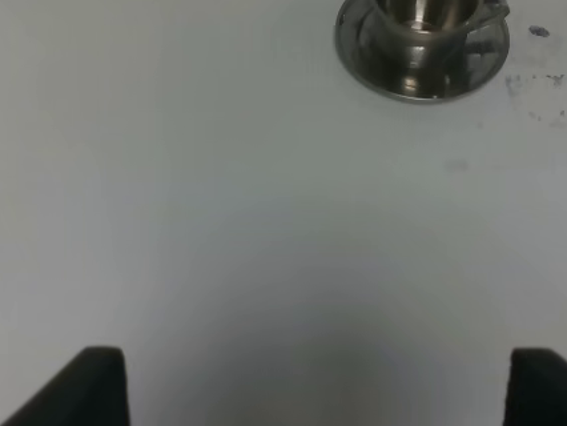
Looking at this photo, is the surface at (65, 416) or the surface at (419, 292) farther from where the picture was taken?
surface at (419, 292)
